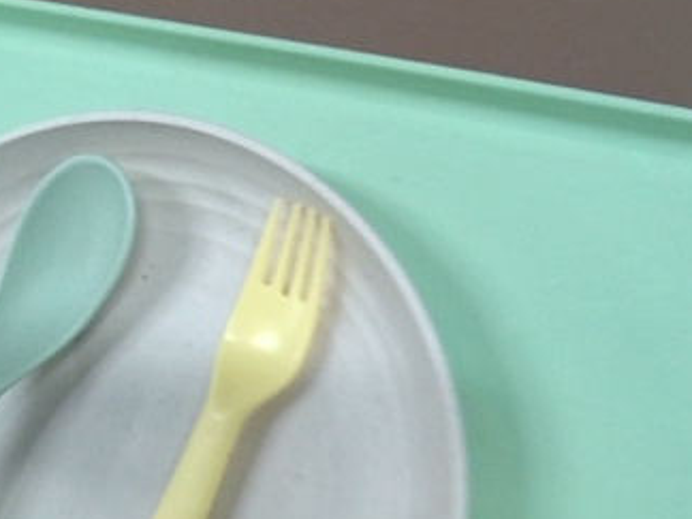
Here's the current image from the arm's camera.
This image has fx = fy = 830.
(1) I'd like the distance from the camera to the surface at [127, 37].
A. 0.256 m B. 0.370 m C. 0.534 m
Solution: A. 0.256 m
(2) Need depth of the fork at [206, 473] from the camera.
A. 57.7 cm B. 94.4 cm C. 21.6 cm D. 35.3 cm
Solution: C. 21.6 cm
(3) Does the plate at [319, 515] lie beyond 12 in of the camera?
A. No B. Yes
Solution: A. No
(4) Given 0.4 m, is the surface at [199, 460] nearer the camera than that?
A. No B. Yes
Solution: B. Yes
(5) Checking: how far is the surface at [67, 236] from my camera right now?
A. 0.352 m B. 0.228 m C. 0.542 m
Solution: B. 0.228 m
